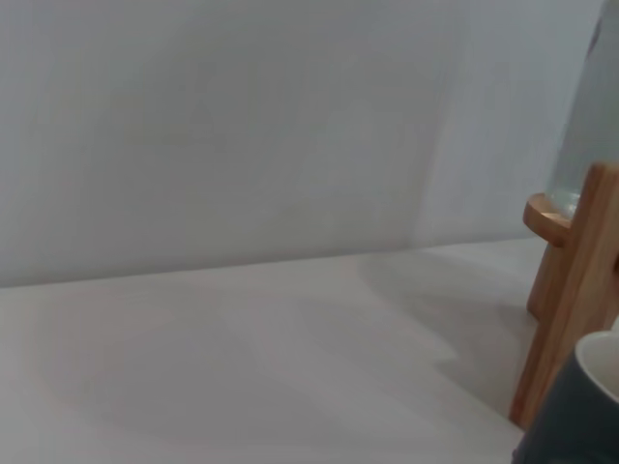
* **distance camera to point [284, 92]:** 42.6 cm
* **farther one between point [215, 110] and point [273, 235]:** Point [273, 235]
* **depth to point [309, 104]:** 44.1 cm
